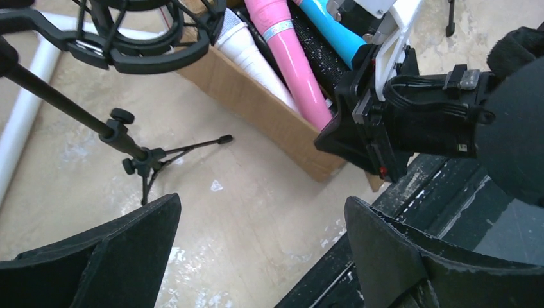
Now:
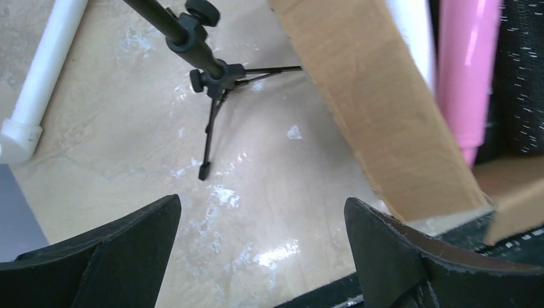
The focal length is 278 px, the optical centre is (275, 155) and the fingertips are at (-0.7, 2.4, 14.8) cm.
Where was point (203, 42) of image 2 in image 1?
[125, 134]
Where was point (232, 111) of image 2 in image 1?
[164, 185]
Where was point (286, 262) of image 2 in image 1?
[238, 296]
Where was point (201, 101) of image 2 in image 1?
[135, 182]
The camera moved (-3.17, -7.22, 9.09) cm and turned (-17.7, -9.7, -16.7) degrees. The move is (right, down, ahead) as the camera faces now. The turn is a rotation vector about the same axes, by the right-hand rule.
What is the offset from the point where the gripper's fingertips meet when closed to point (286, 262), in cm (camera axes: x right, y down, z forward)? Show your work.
Same point in image 1: (238, 296)
Lens distortion: small
With the camera's turn undone = (238, 296) rotated by (17.7, 9.7, 16.7) degrees = (263, 192)
Shift in y = 192 − 262 = -70 px
Pixels from centre = 192 − 155 = 37 px
Depth = (focal length × move down − pixels from centre × move ahead) / shift = (278 × (-7.22) − 37 × 9.09) / (-70) = (-2007.16 − 336.33) / (-70) = -2343.49 / (-70) = 33.5 cm
Right of the camera ≈ 1.3 cm
Down from the camera ≈ 13.1 cm
From the fingertips = (right, down, depth) − fingertips = (1.3, 13.1, 33.5) − (-0.7, 2.4, 14.8) = (2.0, 10.7, 18.7) cm
Between the fingers? no
